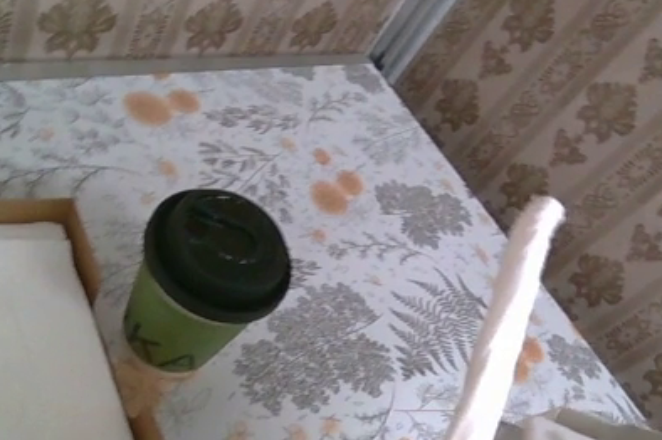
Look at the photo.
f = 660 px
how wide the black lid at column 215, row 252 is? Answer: Probably around 8.1 cm.
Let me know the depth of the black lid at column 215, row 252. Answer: About 36.2 cm.
